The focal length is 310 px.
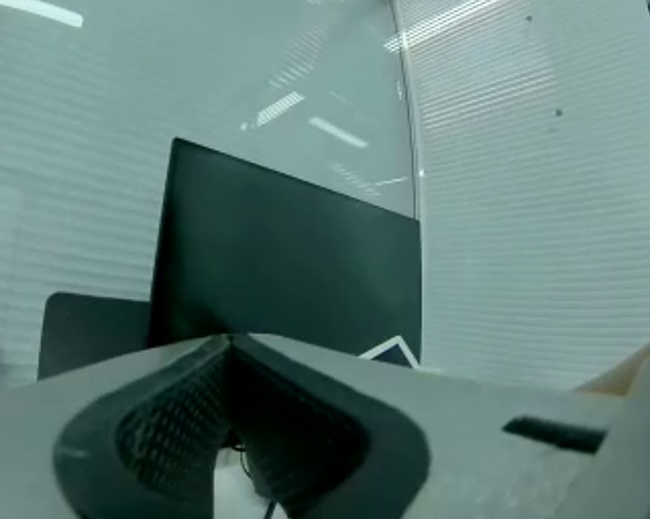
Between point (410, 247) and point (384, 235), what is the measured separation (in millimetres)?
116

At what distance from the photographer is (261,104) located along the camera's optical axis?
629mm

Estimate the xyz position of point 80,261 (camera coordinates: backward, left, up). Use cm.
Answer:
(-37.9, 36.7, -2.1)

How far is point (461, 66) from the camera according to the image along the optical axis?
1020 millimetres

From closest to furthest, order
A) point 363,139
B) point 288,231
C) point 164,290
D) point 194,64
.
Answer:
1. point 164,290
2. point 288,231
3. point 194,64
4. point 363,139

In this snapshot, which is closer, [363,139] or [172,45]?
[172,45]

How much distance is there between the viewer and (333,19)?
2.744 feet

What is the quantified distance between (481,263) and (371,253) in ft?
1.858

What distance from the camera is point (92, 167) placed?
377 millimetres

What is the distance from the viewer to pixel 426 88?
111.3 cm

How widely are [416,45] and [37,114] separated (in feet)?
4.468

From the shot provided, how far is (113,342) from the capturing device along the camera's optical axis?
1.228ft

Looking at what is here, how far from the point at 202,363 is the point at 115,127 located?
1.632 ft

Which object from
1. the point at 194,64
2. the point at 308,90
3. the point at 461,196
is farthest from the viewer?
the point at 461,196

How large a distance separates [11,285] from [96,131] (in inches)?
11.29

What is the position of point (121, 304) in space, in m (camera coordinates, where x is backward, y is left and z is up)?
(-0.385, 0.285, -0.078)

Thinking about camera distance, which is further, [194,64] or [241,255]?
[194,64]

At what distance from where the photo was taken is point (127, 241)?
0.434 meters

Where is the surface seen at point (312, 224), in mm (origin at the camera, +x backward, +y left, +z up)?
(-477, 18, 52)

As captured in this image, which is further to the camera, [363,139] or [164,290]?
[363,139]

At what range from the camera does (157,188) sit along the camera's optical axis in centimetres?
46.6

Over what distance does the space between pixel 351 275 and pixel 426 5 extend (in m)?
1.290

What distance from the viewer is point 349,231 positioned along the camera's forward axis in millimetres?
550
